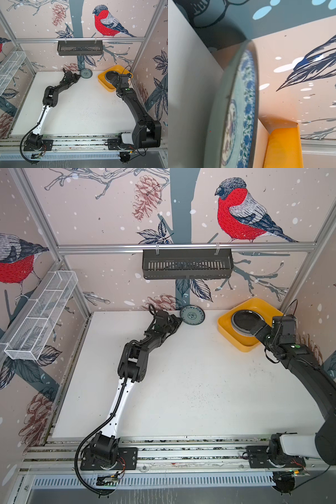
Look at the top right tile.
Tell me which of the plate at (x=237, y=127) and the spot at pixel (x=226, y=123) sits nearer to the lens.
the spot at pixel (x=226, y=123)
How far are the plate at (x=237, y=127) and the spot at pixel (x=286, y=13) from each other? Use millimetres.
104 millimetres
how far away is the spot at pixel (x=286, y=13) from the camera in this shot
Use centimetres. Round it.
16 centimetres
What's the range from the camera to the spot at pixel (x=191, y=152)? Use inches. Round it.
5 inches
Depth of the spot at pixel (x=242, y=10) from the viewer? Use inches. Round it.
6 inches
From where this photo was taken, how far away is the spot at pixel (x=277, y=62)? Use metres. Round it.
0.23 metres
